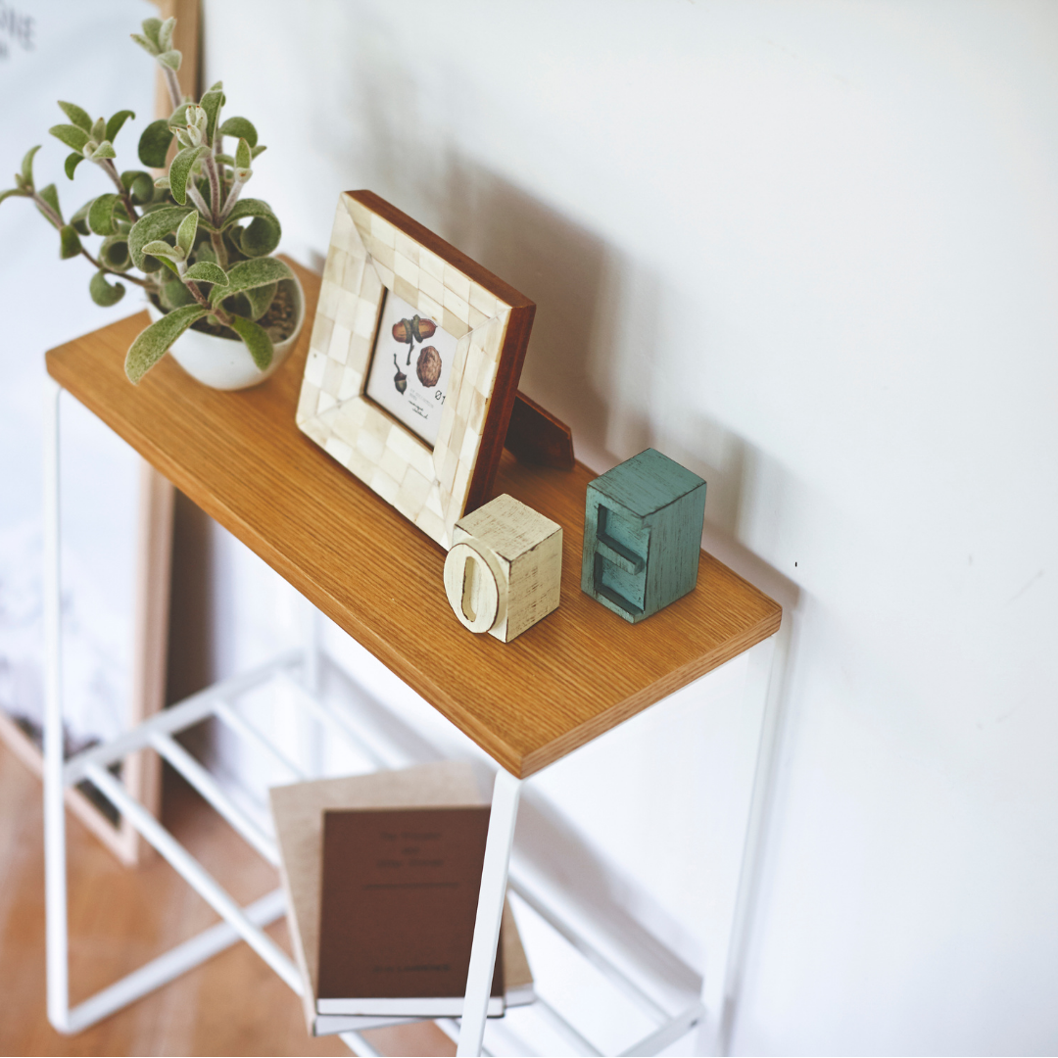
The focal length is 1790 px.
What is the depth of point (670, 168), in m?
1.151
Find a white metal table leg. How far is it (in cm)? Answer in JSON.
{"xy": [54, 741], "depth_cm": 163.3}
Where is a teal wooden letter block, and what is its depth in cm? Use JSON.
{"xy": [643, 536], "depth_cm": 111.5}
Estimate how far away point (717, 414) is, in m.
1.204
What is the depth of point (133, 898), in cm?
194.7
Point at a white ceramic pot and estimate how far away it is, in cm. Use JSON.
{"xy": [228, 354], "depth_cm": 130.0}
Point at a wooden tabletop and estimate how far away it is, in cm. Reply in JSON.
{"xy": [408, 565], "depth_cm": 119.8}
